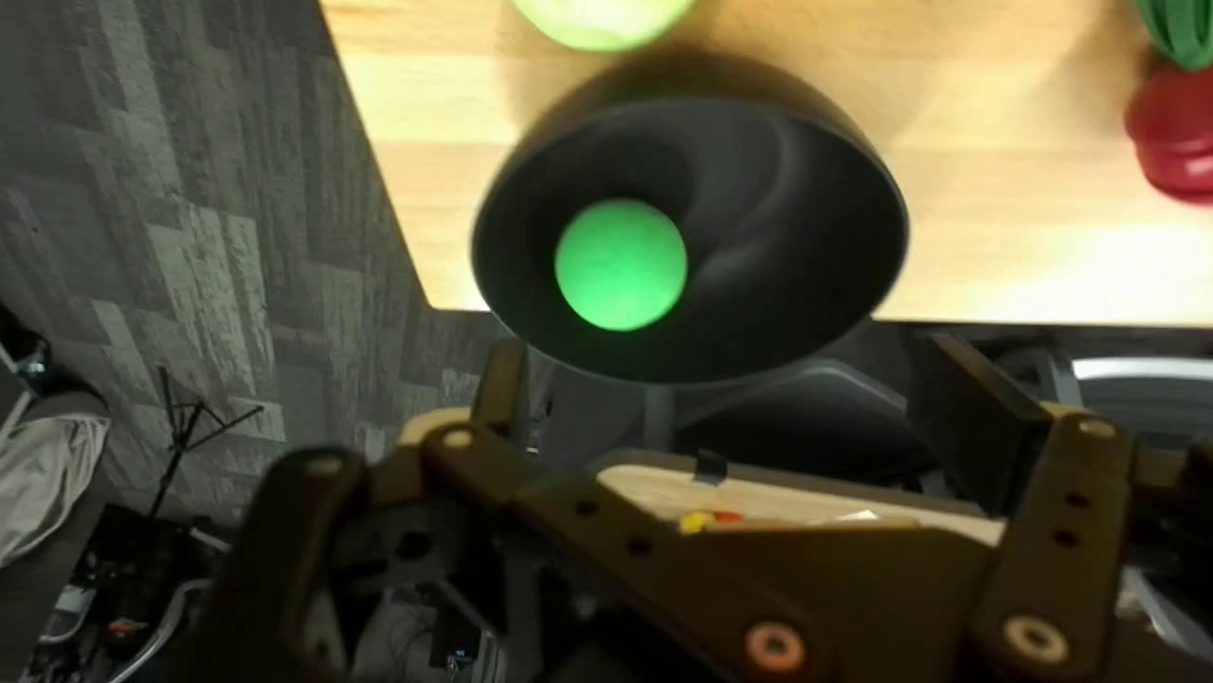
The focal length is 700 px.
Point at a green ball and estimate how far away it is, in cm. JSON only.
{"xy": [621, 252], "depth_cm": 28.9}
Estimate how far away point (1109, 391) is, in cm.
127.4
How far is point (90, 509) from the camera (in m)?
2.600
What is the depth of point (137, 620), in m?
2.819
